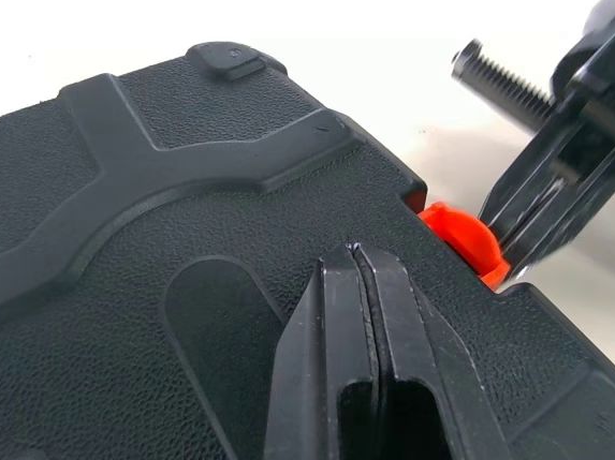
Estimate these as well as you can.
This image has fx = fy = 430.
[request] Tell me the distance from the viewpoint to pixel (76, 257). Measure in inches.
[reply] 3.8
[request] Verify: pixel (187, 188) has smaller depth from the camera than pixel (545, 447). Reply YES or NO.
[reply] NO
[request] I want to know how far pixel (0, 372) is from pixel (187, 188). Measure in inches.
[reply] 2.2
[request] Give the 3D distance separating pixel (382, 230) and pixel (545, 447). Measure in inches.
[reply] 2.2
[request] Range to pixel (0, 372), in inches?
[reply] 3.4
